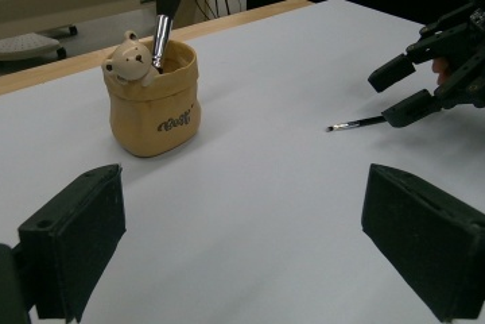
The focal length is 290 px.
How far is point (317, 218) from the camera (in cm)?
22.4
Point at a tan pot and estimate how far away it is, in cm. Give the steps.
Position in the image: (156, 110)
Opposite edges: (110, 105), (196, 93)
Span in the image = sqrt((196 - 110)^2 + (105 - 93)^2) = 87 px
Real span: about 7.3 cm
Depth = focal length * real span / span in the image = 290 * 7.3 / 87 = 24.3 cm
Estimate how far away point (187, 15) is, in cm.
172.6
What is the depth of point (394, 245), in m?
0.083
